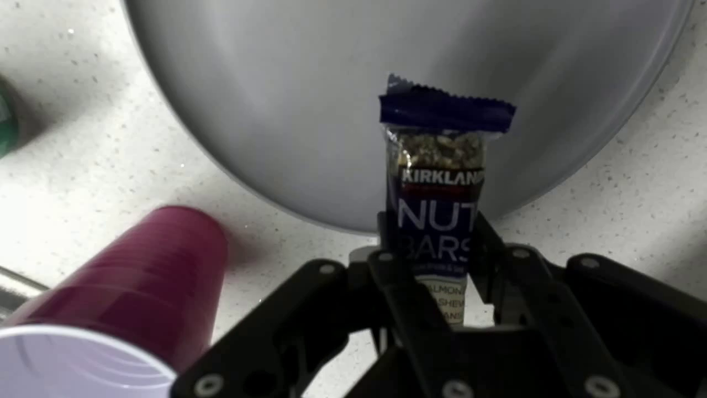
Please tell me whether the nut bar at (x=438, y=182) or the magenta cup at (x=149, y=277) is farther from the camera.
the magenta cup
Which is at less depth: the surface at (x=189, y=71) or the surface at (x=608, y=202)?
the surface at (x=189, y=71)
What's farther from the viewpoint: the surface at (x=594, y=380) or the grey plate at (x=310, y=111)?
the grey plate at (x=310, y=111)
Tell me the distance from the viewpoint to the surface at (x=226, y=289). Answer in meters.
about 0.270 m
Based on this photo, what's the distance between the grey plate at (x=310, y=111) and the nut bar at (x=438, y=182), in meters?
about 0.105 m
